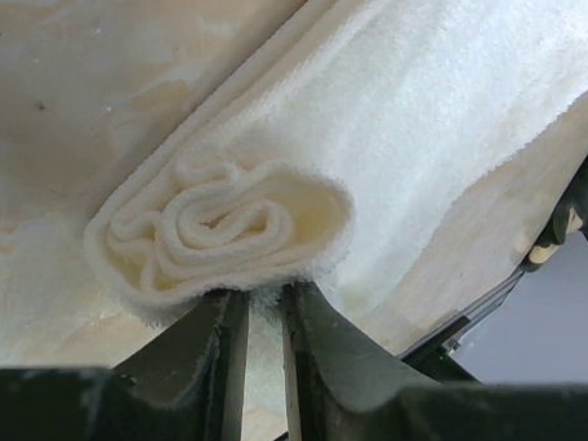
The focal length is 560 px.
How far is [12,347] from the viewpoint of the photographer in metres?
0.130

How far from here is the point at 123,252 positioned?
12.5 centimetres

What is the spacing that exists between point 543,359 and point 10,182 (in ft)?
2.889

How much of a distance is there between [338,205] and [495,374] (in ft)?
2.828

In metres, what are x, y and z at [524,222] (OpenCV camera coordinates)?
(0.234, 0.002, 0.582)

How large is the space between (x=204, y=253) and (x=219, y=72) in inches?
1.61

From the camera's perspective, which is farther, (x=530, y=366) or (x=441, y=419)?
(x=530, y=366)

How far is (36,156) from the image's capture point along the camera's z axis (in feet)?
0.337

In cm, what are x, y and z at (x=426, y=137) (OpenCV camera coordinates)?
(4.8, -3.0, 20.5)

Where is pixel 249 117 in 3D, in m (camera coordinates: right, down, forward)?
(-0.011, -0.025, 0.133)

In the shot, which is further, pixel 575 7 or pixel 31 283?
pixel 575 7

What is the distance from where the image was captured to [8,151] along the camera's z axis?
0.097 m

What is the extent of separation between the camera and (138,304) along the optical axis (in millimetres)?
123

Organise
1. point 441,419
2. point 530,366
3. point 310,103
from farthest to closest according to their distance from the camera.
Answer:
point 530,366, point 310,103, point 441,419

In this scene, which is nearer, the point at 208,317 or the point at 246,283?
the point at 208,317

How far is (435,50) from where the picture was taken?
0.173m

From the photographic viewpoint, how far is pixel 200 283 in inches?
4.78

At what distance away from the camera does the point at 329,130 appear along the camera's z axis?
158mm

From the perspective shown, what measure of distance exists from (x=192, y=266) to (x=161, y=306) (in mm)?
11

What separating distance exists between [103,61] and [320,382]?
69mm

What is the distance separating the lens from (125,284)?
0.407ft

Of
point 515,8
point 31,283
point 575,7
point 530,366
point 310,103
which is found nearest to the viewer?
point 31,283
